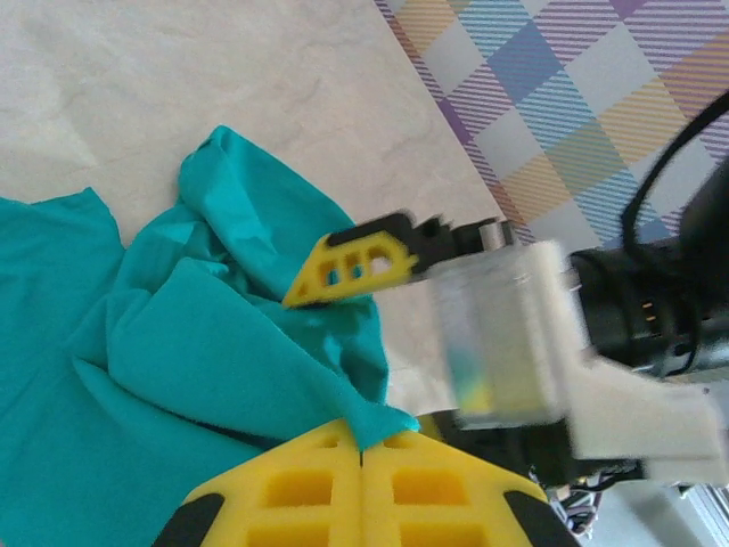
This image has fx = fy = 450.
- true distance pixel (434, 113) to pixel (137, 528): 652 mm
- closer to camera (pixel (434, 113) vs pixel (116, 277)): pixel (116, 277)
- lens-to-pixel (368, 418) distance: 84 mm
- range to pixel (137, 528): 255 mm
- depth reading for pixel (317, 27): 599 mm
